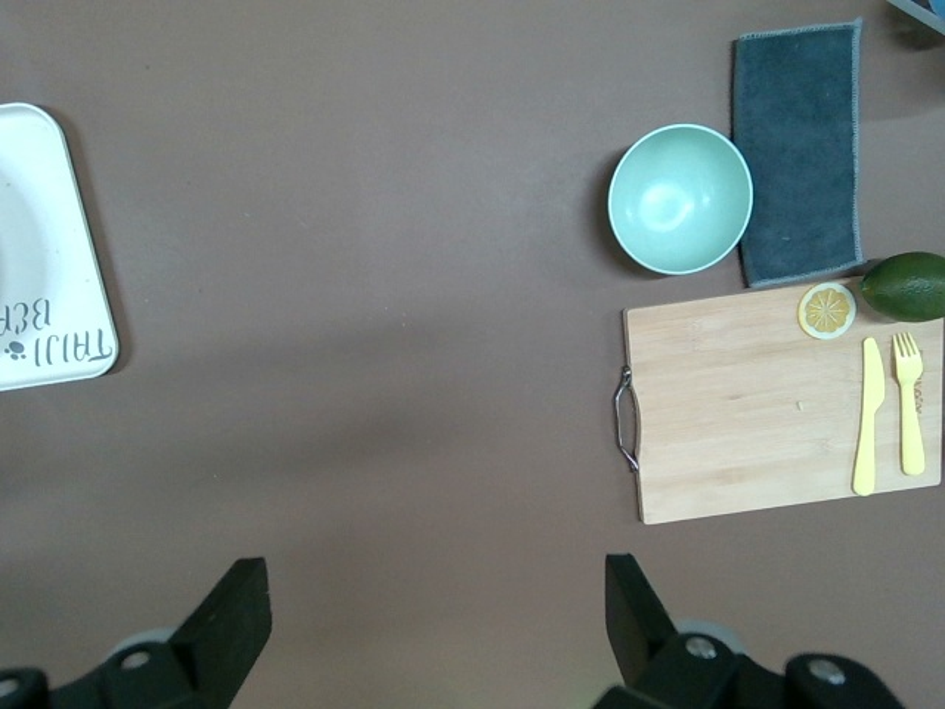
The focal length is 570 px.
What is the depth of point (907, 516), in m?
0.633
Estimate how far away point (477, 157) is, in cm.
55.8
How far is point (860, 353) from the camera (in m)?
0.591
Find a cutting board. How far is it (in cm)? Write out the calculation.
Location: (749, 402)
Edges: (774, 290), (802, 503)
Span in the image = √((802 − 774)² + (503 − 290)²) = 215 px
Actual span ≈ 23.6 cm
Depth = focal length × actual span / span in the image = 570 × 23.6 / 215 = 62.6 cm
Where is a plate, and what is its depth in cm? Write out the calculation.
Location: (56, 328)
Edges: (59, 127), (59, 381)
Span in the image = 381 − 127 = 254 px
Actual span ≈ 25.0 cm
Depth = focal length × actual span / span in the image = 570 × 25.0 / 254 = 56.1 cm
